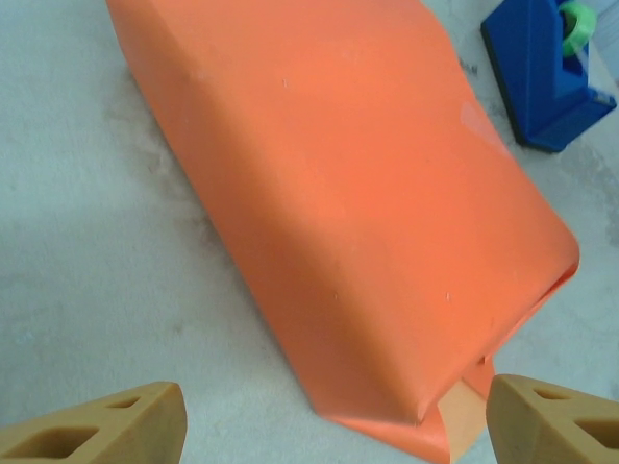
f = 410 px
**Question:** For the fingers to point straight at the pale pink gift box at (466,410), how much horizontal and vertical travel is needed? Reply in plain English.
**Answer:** The in-plane displacement between the gripper axis and the pale pink gift box at (466,410) amounts to 8.0 cm to the right and 12.1 cm down.

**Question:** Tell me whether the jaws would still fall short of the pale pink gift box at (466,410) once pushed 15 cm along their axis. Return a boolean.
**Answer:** false

